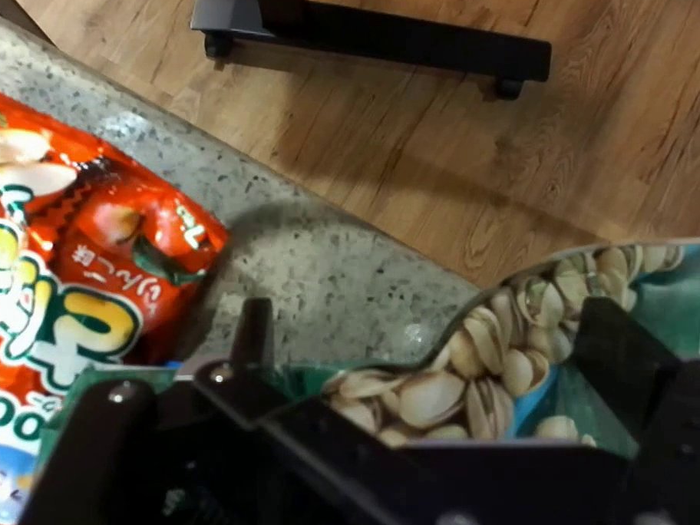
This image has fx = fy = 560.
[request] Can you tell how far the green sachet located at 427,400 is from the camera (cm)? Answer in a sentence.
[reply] Seen from the camera, the green sachet located at 427,400 lies at a depth of 14.2 cm.
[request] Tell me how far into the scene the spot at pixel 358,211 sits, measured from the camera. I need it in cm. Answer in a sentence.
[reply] Looking through the camera, the spot at pixel 358,211 is about 105.7 cm away.
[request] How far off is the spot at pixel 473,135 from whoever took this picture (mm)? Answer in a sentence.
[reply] Along the camera's viewing axis, the spot at pixel 473,135 is 1100 mm out.
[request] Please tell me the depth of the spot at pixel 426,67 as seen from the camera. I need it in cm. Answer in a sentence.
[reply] The camera is separated from the spot at pixel 426,67 by 110.4 cm.
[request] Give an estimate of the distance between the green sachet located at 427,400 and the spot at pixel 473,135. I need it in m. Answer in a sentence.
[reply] The green sachet located at 427,400 and the spot at pixel 473,135 sit about 1.021 m from each other.
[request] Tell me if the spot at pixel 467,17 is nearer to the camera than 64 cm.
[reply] No.
